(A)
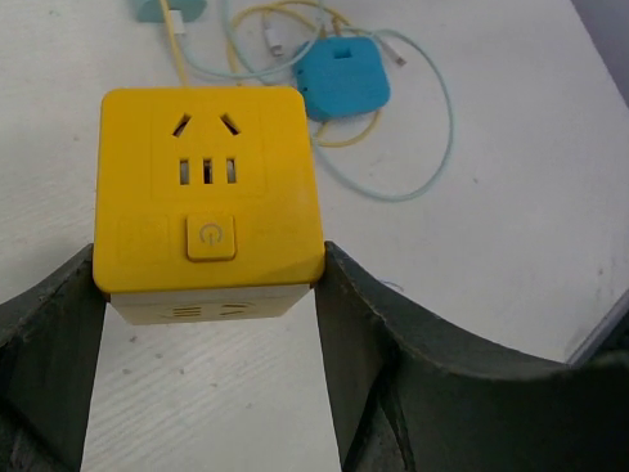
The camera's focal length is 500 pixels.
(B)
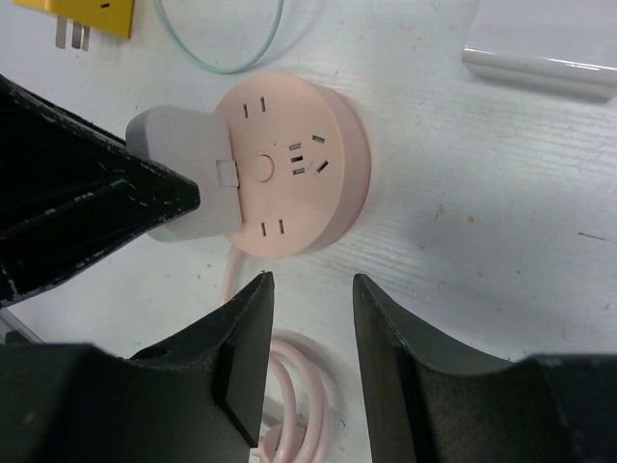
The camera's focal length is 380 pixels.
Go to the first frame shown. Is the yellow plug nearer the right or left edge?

left

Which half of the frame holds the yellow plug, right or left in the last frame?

left

